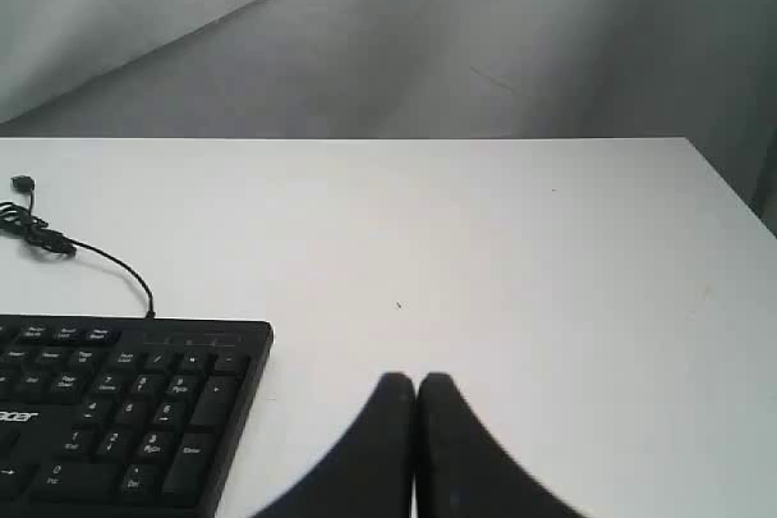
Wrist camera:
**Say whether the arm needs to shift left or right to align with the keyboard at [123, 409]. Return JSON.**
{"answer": "left"}

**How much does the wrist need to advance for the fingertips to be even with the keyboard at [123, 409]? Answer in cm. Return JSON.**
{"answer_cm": 17.8}

